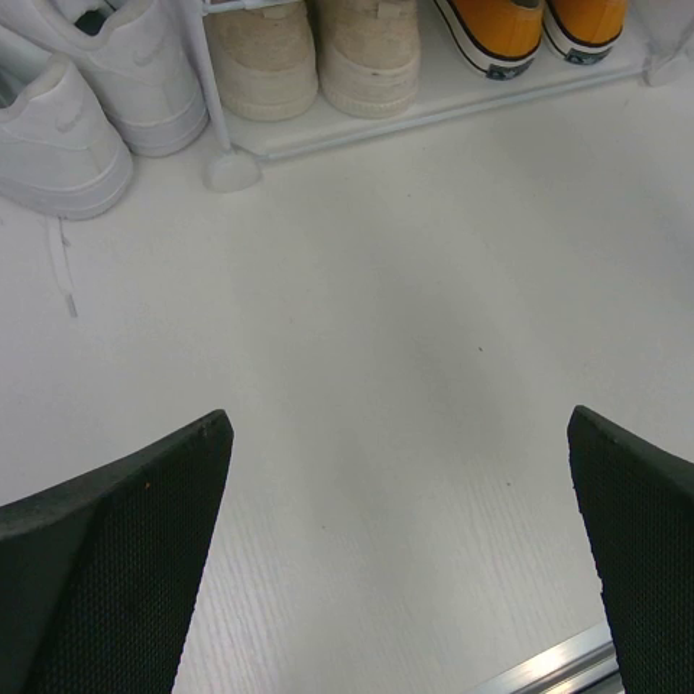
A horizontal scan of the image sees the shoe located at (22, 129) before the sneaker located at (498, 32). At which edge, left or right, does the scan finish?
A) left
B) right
B
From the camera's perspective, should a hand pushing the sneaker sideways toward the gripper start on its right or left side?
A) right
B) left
A
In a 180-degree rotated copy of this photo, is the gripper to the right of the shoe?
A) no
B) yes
A
